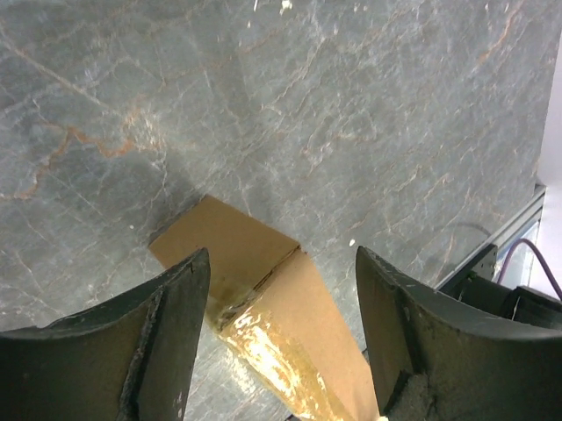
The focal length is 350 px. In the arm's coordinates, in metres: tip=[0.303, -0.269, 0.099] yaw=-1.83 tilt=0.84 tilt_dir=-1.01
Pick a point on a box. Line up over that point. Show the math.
Box: at (272, 309)
Going straight down, the gripper lands at: (265, 247)
Offset right in the picture ~ -0.006 m, after correcting for the viewing angle (in raw pixels, the point is right of the landing spot)
Offset up in the picture ~ -0.022 m
Picture right, in the arm's axes = (cos(yaw), sin(yaw)) = (cos(-1.83), sin(-1.83)) = (-0.256, -0.967)
Picture up, in the arm's axes = (-sin(yaw), cos(yaw)) = (0.967, -0.256)
Move = offset right * picture right + offset up * picture up = -0.006 * (-0.256, -0.967) + (-0.022) * (0.967, -0.256) = (-0.020, 0.011) m
Target = tip + move = (0.303, -0.269) + (-0.020, 0.011) = (0.283, -0.258) m
Distance to move = sqrt((-0.020)**2 + 0.011**2) = 0.023 m
Lined up to begin with (within 0.02 m)? 0.023 >= 0.02, so no
